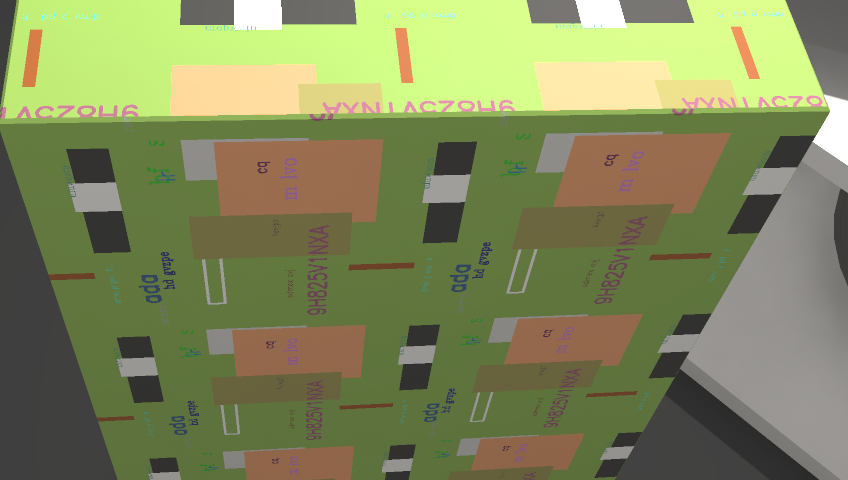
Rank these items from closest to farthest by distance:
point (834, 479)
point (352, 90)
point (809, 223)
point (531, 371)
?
point (352, 90), point (531, 371), point (834, 479), point (809, 223)

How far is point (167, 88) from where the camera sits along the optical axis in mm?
237

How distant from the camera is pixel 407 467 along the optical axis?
1.298 ft

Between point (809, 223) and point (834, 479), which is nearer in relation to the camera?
point (834, 479)

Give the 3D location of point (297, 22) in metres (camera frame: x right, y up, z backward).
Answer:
(-0.029, 0.049, -0.252)

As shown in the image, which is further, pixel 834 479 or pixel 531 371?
pixel 834 479

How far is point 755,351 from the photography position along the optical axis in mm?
560

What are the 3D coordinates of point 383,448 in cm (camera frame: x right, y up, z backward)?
(-1.4, -7.1, -38.0)

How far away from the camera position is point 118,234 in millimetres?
264

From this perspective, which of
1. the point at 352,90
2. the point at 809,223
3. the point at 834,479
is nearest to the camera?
the point at 352,90

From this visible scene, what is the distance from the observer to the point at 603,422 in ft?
1.25

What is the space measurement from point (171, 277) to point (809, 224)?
430mm

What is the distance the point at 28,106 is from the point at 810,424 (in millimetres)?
426

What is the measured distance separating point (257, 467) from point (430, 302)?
116mm

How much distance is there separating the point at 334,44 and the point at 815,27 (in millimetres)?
252

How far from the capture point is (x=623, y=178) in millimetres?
266

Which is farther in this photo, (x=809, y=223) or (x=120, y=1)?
(x=809, y=223)

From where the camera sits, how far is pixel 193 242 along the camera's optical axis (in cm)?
27.0

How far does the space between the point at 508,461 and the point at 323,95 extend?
20.2 cm

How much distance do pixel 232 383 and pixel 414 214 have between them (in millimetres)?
96

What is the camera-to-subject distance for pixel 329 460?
1.259 feet

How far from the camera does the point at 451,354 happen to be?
12.97 inches

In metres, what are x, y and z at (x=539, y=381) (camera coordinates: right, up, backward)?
(0.036, -0.045, -0.350)
